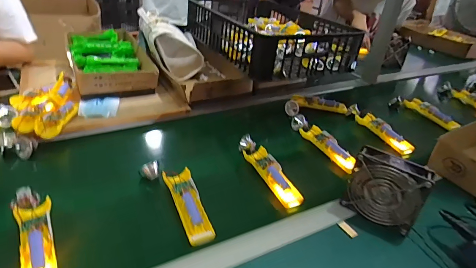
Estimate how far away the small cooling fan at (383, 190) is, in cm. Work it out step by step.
Opposite edges: (352, 174), (423, 204)
Real span ~ 13.7 cm
Span in the image = sqrt((423 - 352)**2 + (204 - 174)**2) = 77 px
Focal length ~ 320 px
Depth = focal length * real span / span in the image = 320 * 13.7 / 77 = 56.9 cm
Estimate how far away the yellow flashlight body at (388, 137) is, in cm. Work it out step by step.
Opposite edges: (356, 114), (410, 154)
Real span ~ 17.3 cm
Span in the image = sqrt((410 - 356)**2 + (154 - 114)**2) = 67 px
Depth = focal length * real span / span in the image = 320 * 17.3 / 67 = 82.6 cm
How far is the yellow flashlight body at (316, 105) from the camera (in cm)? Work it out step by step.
Opposite edges: (290, 99), (348, 108)
Real span ~ 17.2 cm
Span in the image = sqrt((348 - 290)**2 + (108 - 99)**2) = 59 px
Depth = focal length * real span / span in the image = 320 * 17.2 / 59 = 93.3 cm
